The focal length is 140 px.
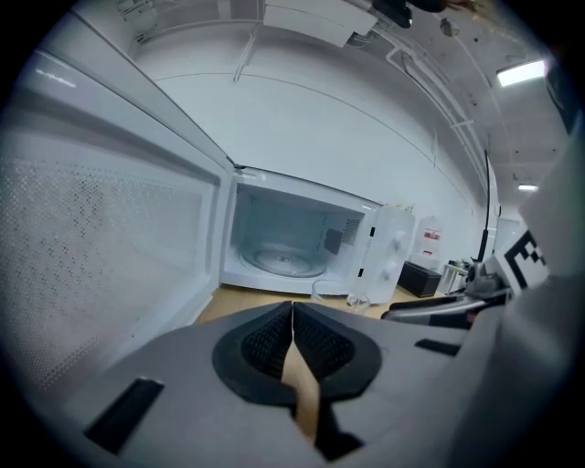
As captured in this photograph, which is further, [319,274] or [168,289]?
[319,274]

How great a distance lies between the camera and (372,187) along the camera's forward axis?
118.5cm

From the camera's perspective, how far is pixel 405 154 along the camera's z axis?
3.992 feet

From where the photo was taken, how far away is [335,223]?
43.1cm

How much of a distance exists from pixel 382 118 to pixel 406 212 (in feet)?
5.500

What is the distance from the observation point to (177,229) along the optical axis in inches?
5.21

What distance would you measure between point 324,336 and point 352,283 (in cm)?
29.1

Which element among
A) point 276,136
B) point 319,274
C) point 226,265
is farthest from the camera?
point 276,136

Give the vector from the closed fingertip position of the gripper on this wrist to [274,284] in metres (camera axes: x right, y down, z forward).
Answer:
(-0.043, 0.056, 0.174)

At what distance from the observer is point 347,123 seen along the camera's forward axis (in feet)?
3.436

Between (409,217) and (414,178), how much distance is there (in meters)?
1.707

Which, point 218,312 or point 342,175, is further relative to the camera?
point 342,175

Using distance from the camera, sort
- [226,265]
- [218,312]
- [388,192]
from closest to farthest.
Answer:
[218,312]
[226,265]
[388,192]

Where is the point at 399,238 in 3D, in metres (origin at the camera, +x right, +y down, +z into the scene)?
(0.246, 0.010, 0.265)

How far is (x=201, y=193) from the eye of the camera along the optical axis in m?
0.163

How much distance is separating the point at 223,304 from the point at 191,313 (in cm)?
7.8

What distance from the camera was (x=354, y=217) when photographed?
33.5cm

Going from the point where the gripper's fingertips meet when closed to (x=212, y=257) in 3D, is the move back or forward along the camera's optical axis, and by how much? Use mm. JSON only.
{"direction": "forward", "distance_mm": 101}

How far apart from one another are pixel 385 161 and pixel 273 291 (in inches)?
63.20

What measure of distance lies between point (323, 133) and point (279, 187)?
1.134 m

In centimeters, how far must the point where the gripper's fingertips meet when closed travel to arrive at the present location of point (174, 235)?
14.9

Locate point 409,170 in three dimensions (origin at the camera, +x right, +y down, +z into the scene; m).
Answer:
(1.415, -0.755, 1.257)

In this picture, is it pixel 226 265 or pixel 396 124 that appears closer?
pixel 226 265

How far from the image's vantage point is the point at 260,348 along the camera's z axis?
0.209 ft

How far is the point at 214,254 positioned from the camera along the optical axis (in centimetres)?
21.5

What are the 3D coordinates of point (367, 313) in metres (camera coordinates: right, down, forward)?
(0.183, 0.192, 0.276)

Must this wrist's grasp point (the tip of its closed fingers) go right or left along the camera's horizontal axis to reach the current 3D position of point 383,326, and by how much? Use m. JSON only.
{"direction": "right", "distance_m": 0.041}
